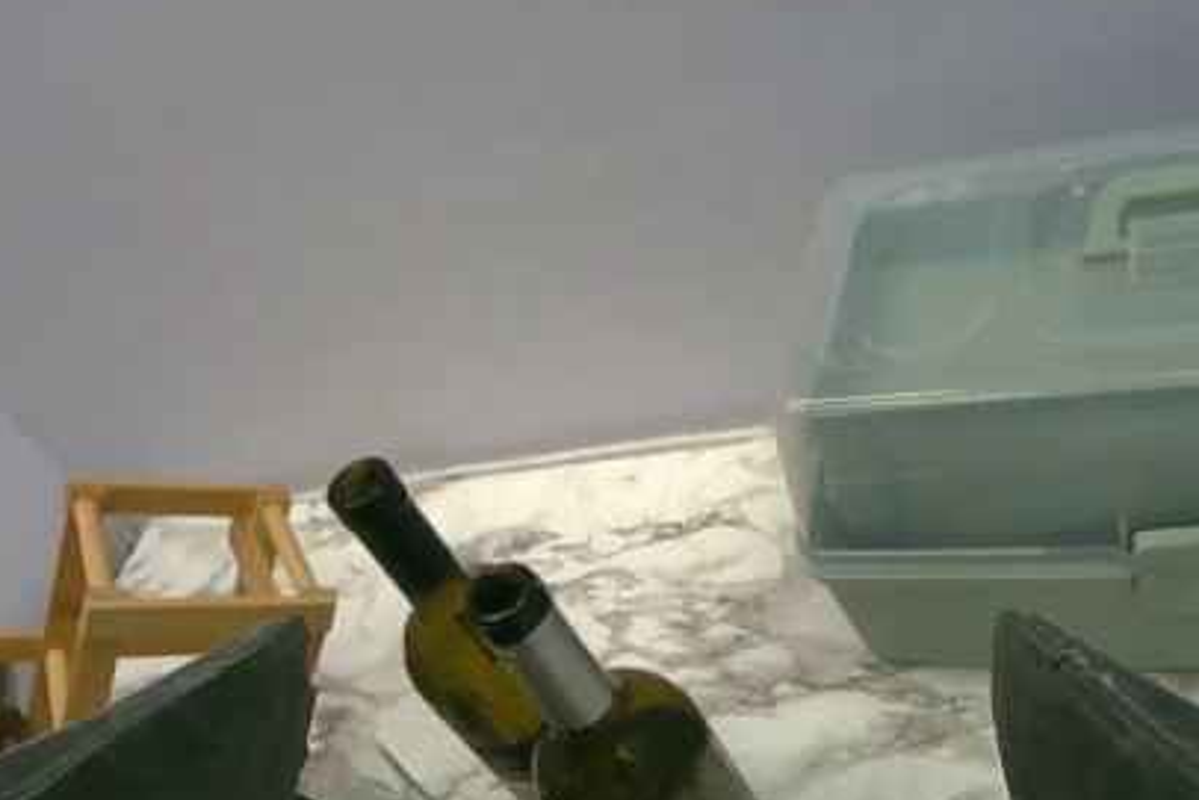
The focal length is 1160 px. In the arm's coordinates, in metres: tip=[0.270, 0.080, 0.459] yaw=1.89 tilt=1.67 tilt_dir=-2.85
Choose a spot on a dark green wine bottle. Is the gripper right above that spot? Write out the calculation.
Dark green wine bottle: at (456, 674)
Where the gripper would land: below the image
Offset right in the image ≈ -0.191 m
Offset up in the image ≈ 0.218 m
Image right, in the arm's axes = (cos(yaw), sin(yaw)) = (cos(1.89), sin(1.89)) = (-0.314, 0.949)
Image up, in the arm's axes = (-sin(yaw), cos(yaw)) = (-0.949, -0.314)
Move = offset right * image right + offset up * image up = -0.191 * (-0.314, 0.949) + 0.218 * (-0.949, -0.314) = (-0.147, -0.250) m
New position = tip + move = (0.270, 0.080) + (-0.147, -0.250) = (0.123, -0.170) m
Length of the move = sqrt((-0.147)^2 + (-0.250)^2) = 0.290 m
Lined up (within 0.02 m)? 0.290 >= 0.02, so no
